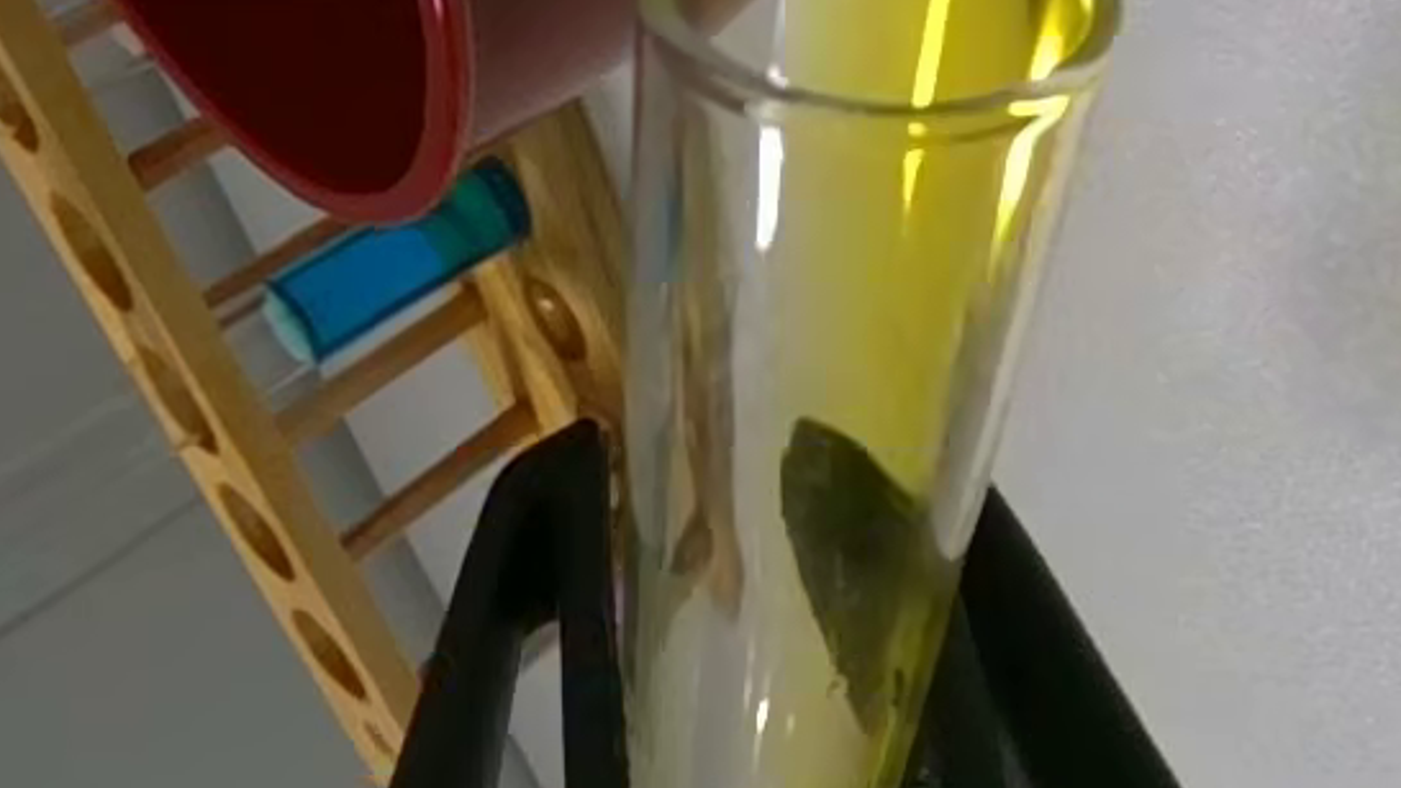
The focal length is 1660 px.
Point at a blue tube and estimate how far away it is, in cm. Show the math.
Position in the image: (375, 270)
Opposite edges: (274, 335), (516, 183)
Apparent span = √((516 - 274)² + (335 - 183)²) = 286 px
Physical span ≈ 5.3 cm
Distance from the camera = focal length × physical span / apparent span = 1660 × 5.3 / 286 = 30.8 cm
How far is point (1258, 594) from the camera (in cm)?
24.0
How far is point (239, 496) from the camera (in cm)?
30.9
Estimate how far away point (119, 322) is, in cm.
28.6
